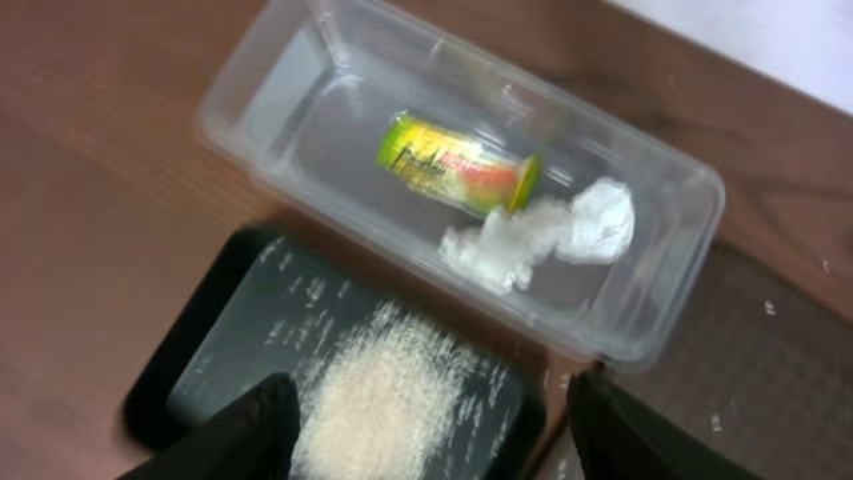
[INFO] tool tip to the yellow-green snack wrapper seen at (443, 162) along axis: 29 centimeters.
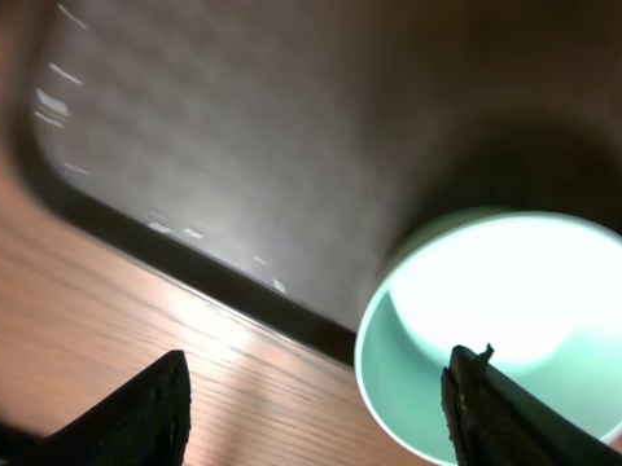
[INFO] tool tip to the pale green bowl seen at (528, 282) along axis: 10 centimeters.
